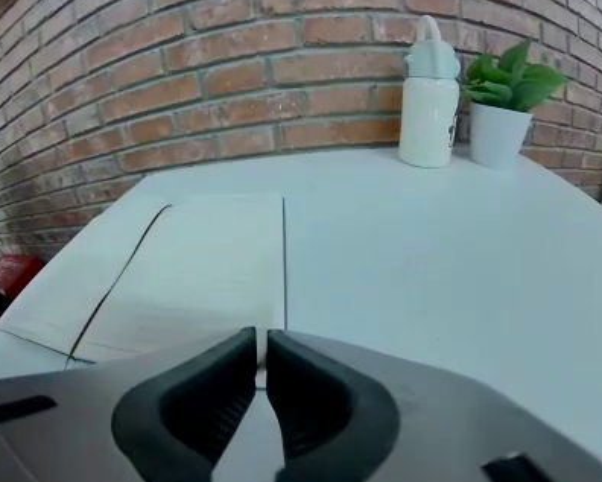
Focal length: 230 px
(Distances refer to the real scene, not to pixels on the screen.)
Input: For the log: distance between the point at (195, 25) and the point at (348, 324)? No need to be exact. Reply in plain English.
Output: The distance is about 19 in.
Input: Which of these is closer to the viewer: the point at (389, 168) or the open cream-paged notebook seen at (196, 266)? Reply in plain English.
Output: That's the open cream-paged notebook seen at (196, 266).
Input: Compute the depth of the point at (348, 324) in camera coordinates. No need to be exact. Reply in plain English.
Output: The camera is 6 in from the point at (348, 324).
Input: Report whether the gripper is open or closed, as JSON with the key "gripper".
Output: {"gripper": "closed"}
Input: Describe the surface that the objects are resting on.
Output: The objects are resting on a smooth white tabletop.
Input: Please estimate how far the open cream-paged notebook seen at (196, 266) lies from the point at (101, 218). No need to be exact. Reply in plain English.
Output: Roughly 9 in in a straight line.
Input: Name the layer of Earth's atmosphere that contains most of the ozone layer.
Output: The stratosphere
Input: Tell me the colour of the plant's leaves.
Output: The plant's leaves are green.
